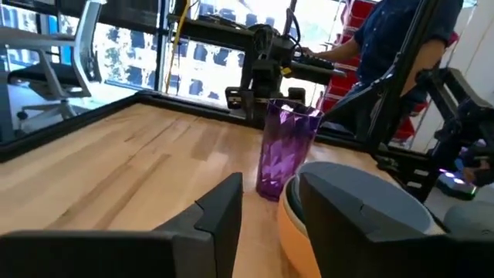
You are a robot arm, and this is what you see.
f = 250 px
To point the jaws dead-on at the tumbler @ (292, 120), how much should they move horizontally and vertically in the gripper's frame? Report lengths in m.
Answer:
Move the gripper 0.052 m right and 0.040 m down.
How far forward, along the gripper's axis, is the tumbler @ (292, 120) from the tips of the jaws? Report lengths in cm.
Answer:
Roughly 26.1 cm.
